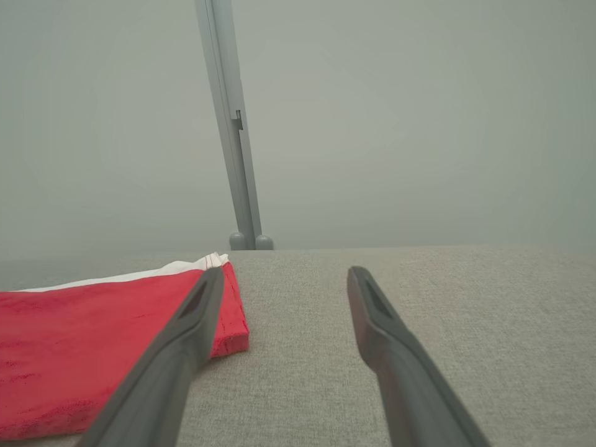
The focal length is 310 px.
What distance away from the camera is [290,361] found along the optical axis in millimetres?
211

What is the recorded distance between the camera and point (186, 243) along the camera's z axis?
2.398ft

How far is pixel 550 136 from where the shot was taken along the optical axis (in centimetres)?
56.2

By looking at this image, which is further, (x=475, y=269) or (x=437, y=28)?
(x=437, y=28)

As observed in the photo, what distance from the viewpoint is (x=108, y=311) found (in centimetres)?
25.3

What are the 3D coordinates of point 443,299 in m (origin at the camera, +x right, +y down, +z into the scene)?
(0.129, 0.068, 0.274)

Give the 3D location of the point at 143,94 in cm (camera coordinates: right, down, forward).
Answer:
(-30.3, -25.3, 59.8)

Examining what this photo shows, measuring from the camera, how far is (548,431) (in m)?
0.163

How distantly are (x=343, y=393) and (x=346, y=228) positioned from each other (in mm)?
495

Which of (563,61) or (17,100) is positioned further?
(17,100)

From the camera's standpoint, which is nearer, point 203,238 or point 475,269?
point 475,269

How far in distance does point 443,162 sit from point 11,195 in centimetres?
98.4

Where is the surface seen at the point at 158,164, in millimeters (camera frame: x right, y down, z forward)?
(-303, -127, 654)

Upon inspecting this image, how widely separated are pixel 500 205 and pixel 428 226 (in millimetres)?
134

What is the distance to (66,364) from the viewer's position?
20.0cm

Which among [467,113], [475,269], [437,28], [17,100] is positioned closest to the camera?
[475,269]

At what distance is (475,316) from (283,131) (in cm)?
46.2

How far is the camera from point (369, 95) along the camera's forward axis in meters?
0.561

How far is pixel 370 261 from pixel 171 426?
0.306 m

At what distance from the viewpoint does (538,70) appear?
20.60 inches

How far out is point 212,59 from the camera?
569 millimetres

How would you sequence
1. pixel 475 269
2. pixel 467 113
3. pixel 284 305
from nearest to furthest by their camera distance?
1. pixel 284 305
2. pixel 475 269
3. pixel 467 113

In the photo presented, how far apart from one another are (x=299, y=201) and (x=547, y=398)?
0.517 m
